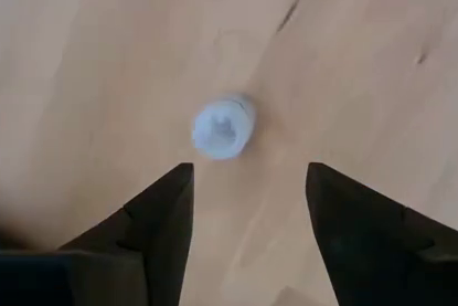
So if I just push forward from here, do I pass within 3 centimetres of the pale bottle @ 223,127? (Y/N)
Y
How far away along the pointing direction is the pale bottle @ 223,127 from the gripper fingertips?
It's 9.3 centimetres.
